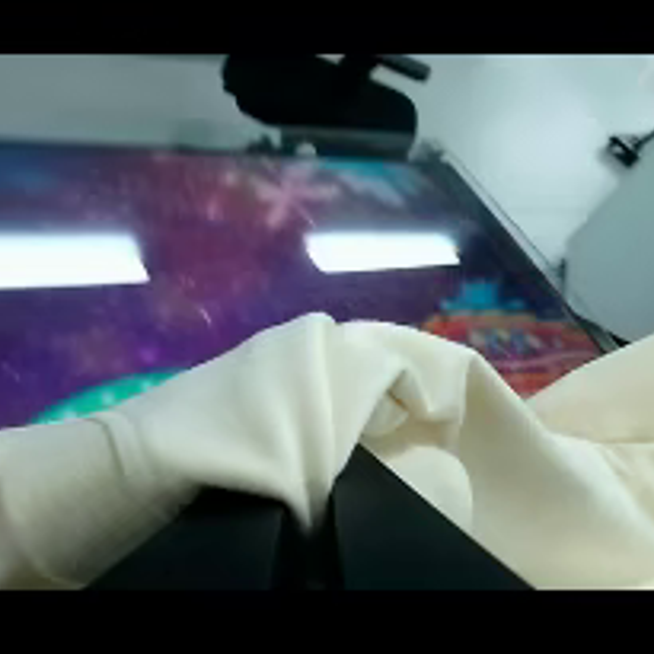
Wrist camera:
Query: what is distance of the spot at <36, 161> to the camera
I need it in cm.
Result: I'd say 101.5 cm.
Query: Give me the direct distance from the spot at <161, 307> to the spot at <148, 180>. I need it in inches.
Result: The distance is about 9.6 in.
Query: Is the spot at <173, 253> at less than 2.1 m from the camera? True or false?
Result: True
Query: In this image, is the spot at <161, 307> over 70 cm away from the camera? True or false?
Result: True
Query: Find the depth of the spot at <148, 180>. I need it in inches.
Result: The camera is 42.7 in from the spot at <148, 180>.
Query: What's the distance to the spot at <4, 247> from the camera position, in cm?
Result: It's roughly 89.5 cm from the lens.
